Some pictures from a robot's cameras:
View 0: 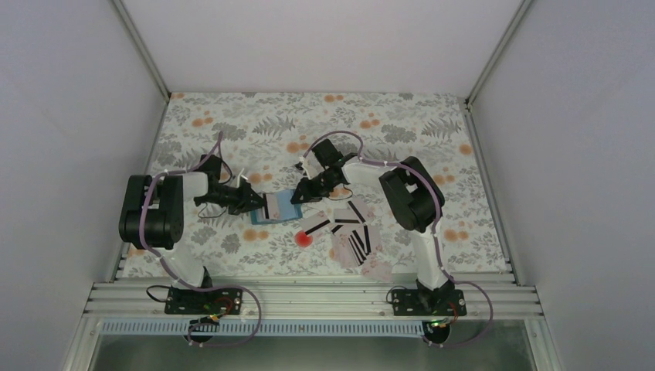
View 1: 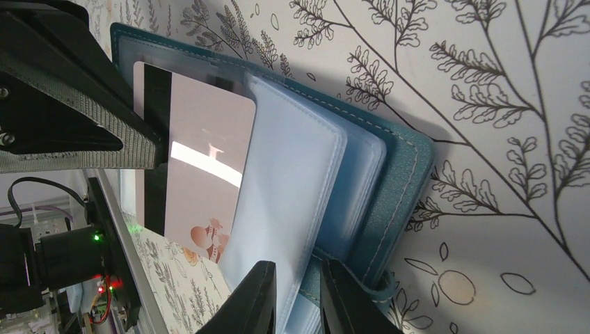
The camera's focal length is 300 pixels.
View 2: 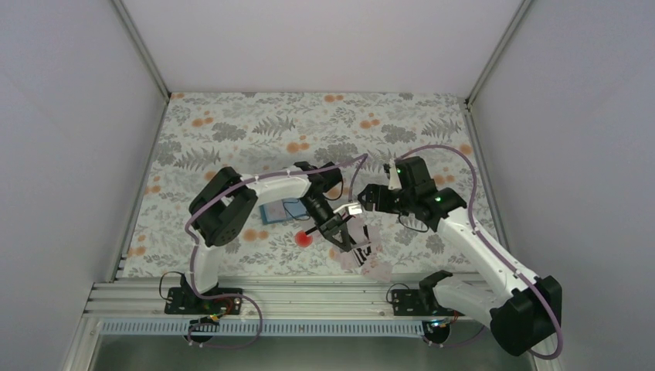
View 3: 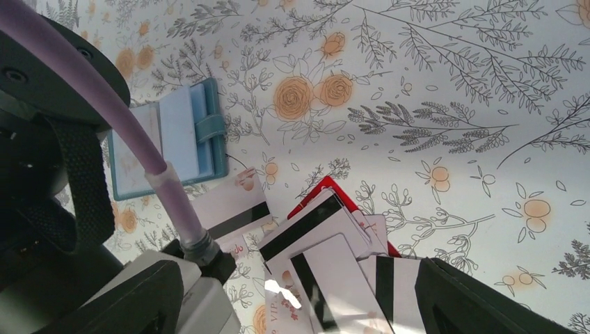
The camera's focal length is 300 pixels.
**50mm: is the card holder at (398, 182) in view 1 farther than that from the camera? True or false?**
True.

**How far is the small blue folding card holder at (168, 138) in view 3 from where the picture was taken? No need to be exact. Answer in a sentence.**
The distance from the camera to the small blue folding card holder at (168, 138) in view 3 is 317mm.

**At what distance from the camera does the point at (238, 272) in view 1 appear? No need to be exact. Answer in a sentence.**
The camera depth at the point at (238, 272) in view 1 is 128mm.

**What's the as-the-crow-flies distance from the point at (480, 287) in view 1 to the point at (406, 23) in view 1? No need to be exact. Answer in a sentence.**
A string stretched from the point at (480, 287) in view 1 to the point at (406, 23) in view 1 would measure 69mm.

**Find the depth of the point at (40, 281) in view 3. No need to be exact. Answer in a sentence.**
The point at (40, 281) in view 3 sits 129mm from the camera.

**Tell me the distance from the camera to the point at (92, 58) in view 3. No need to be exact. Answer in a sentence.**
In camera coordinates, the point at (92, 58) in view 3 has a depth of 126mm.

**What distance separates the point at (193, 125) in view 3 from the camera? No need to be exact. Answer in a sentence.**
The point at (193, 125) in view 3 lies at roughly 295mm from the camera.

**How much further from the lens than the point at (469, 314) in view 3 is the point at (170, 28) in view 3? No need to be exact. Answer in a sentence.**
The depth of the point at (170, 28) in view 3 exceeds that of the point at (469, 314) in view 3 by 278mm.

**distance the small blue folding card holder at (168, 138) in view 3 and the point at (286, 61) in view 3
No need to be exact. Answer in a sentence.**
The real-world distance between the small blue folding card holder at (168, 138) in view 3 and the point at (286, 61) in view 3 is approximately 151mm.

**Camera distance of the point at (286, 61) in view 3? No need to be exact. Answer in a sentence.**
The camera depth at the point at (286, 61) in view 3 is 269mm.

